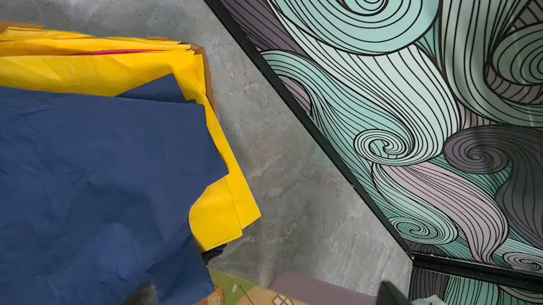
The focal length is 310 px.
you're the gripper. is the blue cloth near (65, 182) less than 10 centimetres from your fingertips? Return a boolean. False
Do you know how far the fingertips are from the yellow sheet near (223, 212)? Roughly is fine. Write numbers in words. Twenty-four centimetres.
